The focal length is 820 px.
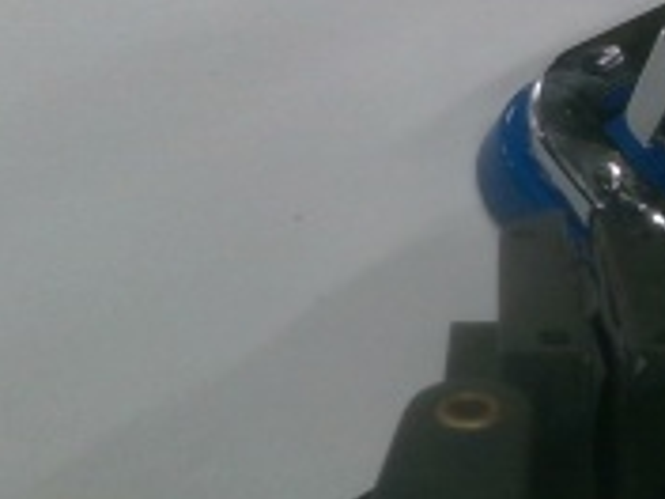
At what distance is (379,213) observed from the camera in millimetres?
119

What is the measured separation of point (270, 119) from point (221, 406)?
0.045 m

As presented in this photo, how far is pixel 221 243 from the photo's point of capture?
0.117 m

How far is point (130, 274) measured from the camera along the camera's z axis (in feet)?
0.378

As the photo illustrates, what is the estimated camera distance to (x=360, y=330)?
0.110 meters

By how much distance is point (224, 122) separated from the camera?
0.127m

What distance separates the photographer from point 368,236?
0.117 m

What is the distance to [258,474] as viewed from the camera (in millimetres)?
102

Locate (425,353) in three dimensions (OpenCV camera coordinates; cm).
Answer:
(1.2, 1.4, 10.8)

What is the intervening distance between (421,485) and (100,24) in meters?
0.102

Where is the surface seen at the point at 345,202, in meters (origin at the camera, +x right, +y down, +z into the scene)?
(0.002, -0.007, 0.120)

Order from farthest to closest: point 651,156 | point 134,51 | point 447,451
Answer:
point 134,51 > point 651,156 > point 447,451

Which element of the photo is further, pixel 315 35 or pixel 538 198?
pixel 315 35

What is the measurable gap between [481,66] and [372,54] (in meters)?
0.018

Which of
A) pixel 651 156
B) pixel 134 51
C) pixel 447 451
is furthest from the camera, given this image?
pixel 134 51

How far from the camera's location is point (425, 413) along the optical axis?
6.7 centimetres

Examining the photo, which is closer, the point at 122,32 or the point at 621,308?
the point at 621,308

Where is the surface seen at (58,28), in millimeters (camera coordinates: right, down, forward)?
(-41, -34, 136)

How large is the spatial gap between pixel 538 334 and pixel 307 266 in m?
0.048

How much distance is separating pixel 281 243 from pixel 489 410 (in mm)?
56

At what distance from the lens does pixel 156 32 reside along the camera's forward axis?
0.445ft
